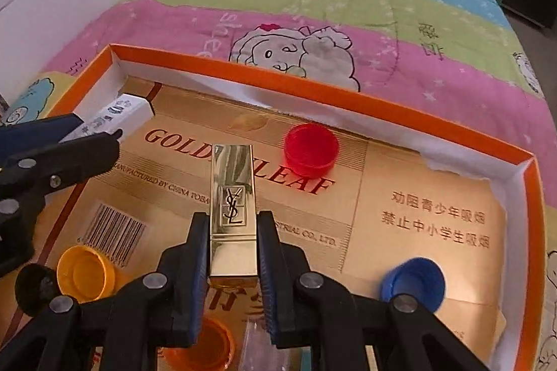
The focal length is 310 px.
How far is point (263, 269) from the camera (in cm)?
9.0
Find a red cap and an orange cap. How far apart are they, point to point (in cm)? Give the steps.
Red cap: pixel (311, 147), depth: about 16.6 cm
Orange cap: pixel (85, 272), depth: about 13.1 cm
Difference across the image: about 13.2 cm
Depth difference = 16.6 - 13.1 = 3.5 cm
Total distance = sqrt(difference across the image^2 + depth difference^2) = sqrt(13.2^2 + 3.5^2) = 13.7 cm
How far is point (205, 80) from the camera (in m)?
0.196
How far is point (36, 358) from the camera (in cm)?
4.9
